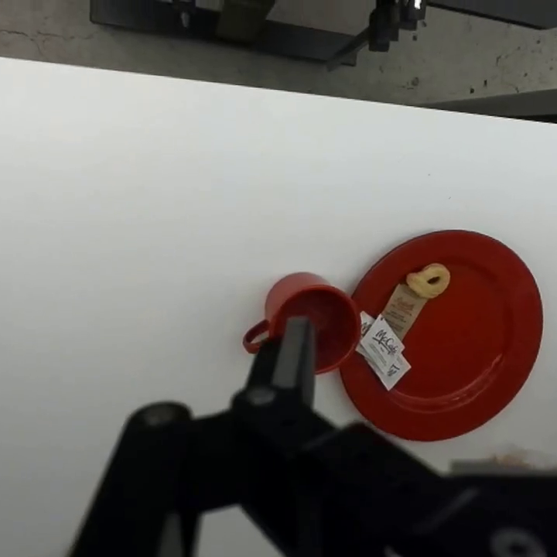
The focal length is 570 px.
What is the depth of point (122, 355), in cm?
58.4
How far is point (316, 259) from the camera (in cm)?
61.6
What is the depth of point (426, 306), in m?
0.659
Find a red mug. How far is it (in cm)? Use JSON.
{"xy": [333, 308], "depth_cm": 58.6}
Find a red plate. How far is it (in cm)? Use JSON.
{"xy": [474, 335], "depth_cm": 68.8}
